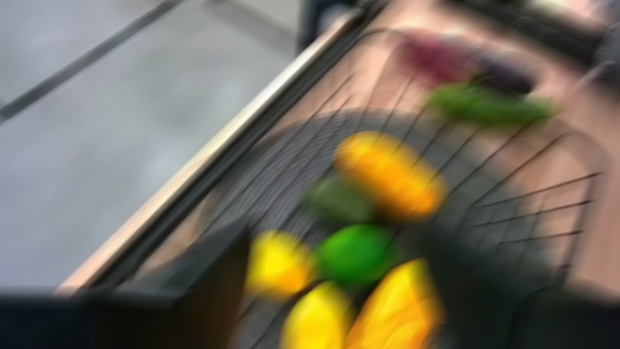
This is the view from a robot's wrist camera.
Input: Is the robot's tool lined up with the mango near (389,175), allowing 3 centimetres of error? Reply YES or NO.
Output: NO
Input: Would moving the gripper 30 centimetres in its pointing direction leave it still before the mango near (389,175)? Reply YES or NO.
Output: NO
